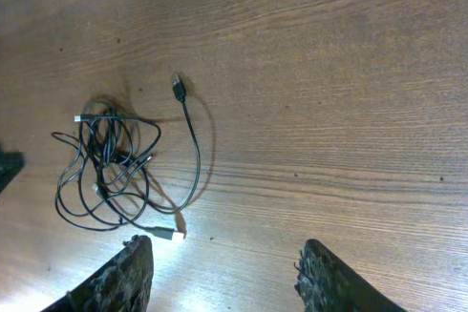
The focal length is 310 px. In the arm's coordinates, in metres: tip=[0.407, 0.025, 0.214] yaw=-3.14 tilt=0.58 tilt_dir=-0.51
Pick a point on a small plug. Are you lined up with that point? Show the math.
Small plug: at (177, 81)
Going straight down, the gripper lands at: (350, 145)
Error right in the image ~ -0.200 m
Error up in the image ~ 0.059 m
Image right, in the arm's axes = (cos(yaw), sin(yaw)) = (cos(-3.14), sin(-3.14)) = (-1.000, -0.002)
Image up, in the arm's axes = (-sin(yaw), cos(yaw)) = (0.002, -1.000)
Move = error right * image right + error up * image up = -0.200 * (-1.000, -0.002) + 0.059 * (0.002, -1.000) = (0.200, -0.059) m
New position = tip + move = (0.407, 0.025) + (0.200, -0.059) = (0.607, -0.034) m
Length of the move = sqrt(0.200**2 + (-0.059)**2) = 0.209 m
Lined up (within 0.02 m)? 0.209 >= 0.02, so no
